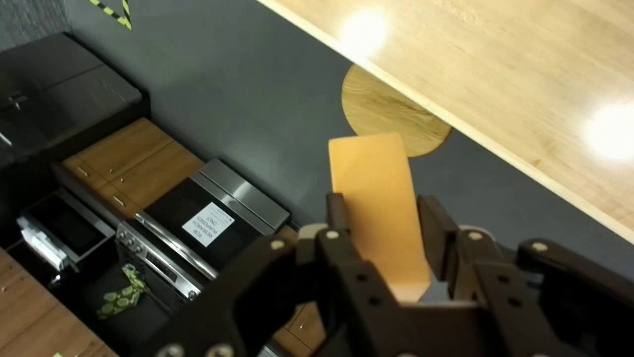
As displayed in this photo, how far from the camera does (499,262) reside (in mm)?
105

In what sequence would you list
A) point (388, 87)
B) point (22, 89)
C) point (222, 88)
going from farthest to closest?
point (22, 89)
point (222, 88)
point (388, 87)

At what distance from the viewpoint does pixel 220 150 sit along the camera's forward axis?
107.48 inches

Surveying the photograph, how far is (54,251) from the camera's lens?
2.291m

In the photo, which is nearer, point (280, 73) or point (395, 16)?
point (395, 16)

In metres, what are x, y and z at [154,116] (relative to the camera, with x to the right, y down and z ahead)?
(-1.317, -0.510, 2.934)

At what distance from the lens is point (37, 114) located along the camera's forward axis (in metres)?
2.435

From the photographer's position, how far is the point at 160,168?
270.7 cm

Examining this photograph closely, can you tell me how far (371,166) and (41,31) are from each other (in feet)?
11.838

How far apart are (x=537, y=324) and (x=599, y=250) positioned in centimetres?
195.4

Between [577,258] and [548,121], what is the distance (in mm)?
480

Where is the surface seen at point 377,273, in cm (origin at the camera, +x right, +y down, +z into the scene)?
(1.6, 2.5, 9.7)

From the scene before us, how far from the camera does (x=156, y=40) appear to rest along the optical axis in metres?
2.405

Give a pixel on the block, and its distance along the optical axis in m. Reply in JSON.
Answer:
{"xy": [371, 188], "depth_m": 0.171}

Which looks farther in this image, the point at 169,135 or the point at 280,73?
the point at 169,135

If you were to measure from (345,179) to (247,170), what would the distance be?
2.577 meters

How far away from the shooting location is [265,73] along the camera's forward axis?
207.6 cm

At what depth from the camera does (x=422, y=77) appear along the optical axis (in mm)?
585
